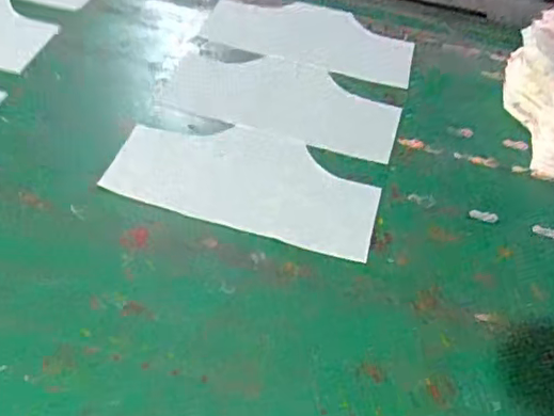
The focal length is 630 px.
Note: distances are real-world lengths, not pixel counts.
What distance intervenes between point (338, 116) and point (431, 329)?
0.341 metres

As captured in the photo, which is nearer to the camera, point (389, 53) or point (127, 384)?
point (127, 384)

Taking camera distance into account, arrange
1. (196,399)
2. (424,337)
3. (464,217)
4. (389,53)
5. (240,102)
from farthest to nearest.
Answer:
(389,53)
(240,102)
(464,217)
(424,337)
(196,399)

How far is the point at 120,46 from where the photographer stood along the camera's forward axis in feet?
3.153

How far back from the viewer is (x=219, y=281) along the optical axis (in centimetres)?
68.2

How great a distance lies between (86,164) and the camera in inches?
30.71

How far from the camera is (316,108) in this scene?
0.887m

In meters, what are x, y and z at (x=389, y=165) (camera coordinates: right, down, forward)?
(0.146, -0.055, 0.826)

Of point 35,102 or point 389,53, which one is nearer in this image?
point 35,102

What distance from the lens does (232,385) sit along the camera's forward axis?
608 millimetres

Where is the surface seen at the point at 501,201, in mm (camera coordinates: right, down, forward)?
(291, -9, 822)

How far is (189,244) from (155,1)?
21.10 inches

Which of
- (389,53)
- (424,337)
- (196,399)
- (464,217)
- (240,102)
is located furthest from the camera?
(389,53)

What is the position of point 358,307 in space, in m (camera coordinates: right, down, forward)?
(0.087, 0.107, 0.678)

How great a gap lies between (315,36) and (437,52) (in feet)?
0.643

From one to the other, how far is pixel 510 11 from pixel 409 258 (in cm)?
62.1

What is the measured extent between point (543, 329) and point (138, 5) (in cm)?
78.8

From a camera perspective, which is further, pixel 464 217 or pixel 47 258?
pixel 464 217

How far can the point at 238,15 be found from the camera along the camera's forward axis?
1043 millimetres

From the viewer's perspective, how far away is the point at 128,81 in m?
0.898

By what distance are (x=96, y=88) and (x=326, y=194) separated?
35.7 cm

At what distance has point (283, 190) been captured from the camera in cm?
79.7

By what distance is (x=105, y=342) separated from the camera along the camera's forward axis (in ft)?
2.061
